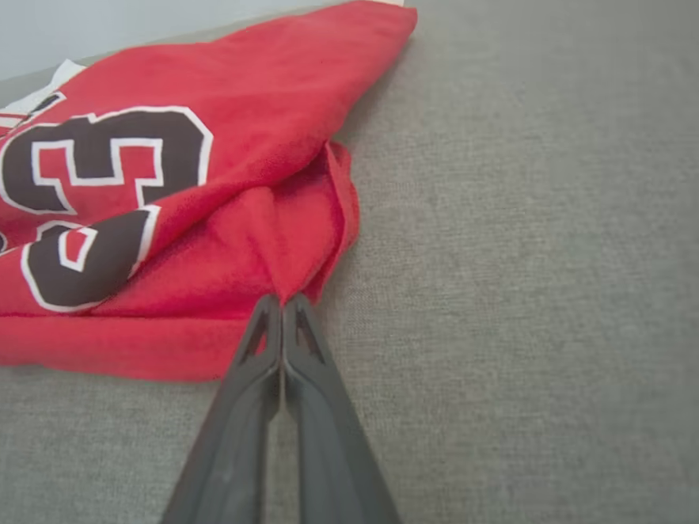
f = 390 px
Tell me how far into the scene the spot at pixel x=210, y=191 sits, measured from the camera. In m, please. 0.12 meters.
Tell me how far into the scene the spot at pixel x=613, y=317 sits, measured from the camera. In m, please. 0.12 meters.
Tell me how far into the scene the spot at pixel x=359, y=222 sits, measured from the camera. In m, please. 0.15 meters.
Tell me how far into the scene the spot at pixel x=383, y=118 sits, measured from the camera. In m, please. 0.19 meters.
